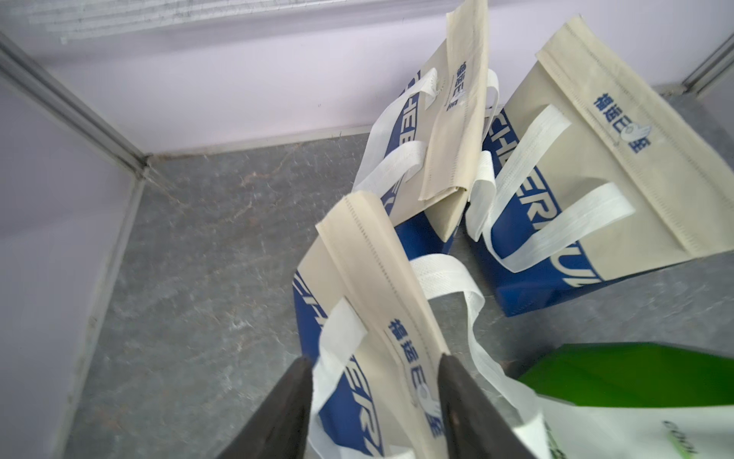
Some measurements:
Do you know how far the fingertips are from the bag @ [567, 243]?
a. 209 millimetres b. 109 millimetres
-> a
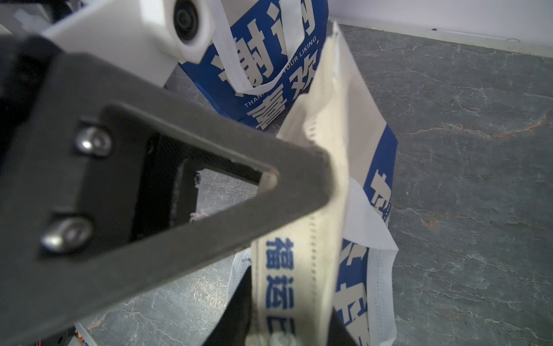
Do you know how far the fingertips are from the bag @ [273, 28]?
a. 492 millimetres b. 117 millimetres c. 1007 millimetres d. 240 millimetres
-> d
